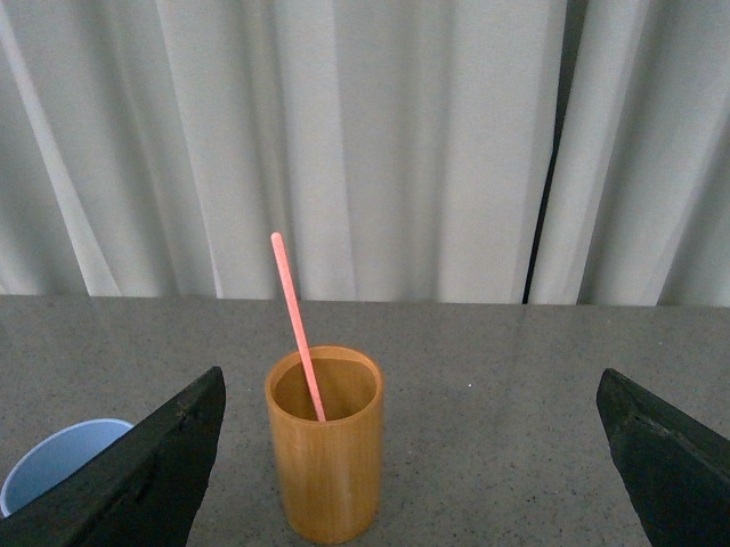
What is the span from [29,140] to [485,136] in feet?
1.826

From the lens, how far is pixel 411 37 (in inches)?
19.18

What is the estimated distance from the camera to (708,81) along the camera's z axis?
18.71 inches

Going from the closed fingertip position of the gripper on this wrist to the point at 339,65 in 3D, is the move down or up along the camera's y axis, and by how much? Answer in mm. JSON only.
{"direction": "up", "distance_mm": 246}

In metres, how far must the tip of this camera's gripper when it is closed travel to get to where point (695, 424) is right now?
0.055

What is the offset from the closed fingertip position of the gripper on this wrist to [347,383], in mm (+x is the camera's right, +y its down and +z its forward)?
(-22, 58, 252)

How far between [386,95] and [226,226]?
25.7 centimetres

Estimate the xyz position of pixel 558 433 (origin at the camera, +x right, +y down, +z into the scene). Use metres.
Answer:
(0.183, 0.146, 0.428)

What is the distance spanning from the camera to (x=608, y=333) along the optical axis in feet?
1.853

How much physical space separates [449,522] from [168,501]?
0.332 meters

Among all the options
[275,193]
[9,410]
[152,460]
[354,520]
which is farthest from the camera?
[275,193]

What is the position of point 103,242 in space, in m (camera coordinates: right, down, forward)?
(-0.351, -0.050, 0.603)

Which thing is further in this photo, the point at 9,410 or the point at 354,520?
the point at 9,410

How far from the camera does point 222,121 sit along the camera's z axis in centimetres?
51.4

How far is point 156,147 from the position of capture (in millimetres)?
594

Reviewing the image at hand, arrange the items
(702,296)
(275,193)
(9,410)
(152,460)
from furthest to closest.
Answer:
(702,296) → (275,193) → (9,410) → (152,460)

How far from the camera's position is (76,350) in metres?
0.550

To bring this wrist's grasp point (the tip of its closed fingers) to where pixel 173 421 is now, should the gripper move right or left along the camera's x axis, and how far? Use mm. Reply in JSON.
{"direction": "left", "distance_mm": 42}

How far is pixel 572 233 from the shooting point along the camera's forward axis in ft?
1.872

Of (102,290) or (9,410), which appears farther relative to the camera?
(102,290)

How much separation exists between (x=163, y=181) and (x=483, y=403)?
1.643 feet

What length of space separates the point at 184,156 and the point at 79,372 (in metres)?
0.278

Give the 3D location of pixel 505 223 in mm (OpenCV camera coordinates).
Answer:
(175, -70, 568)

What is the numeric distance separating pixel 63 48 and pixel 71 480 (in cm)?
57.1

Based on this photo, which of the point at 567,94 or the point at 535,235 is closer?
the point at 567,94

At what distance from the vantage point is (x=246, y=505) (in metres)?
0.369

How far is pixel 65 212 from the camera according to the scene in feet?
1.930
